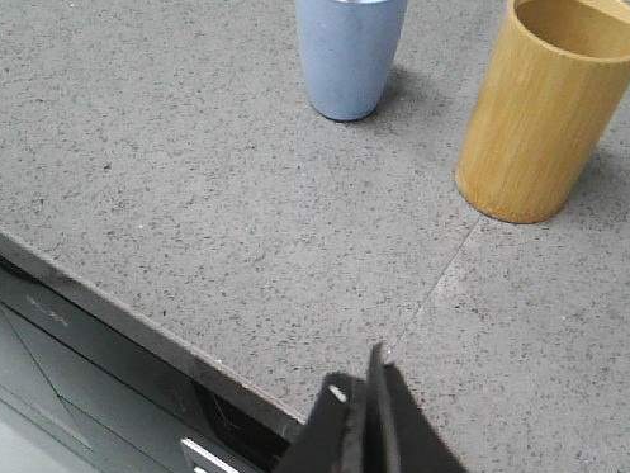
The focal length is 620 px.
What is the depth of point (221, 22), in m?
0.545
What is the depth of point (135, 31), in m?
0.526
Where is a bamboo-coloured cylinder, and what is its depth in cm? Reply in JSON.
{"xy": [565, 71], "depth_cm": 33.0}
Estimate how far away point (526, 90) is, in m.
0.350
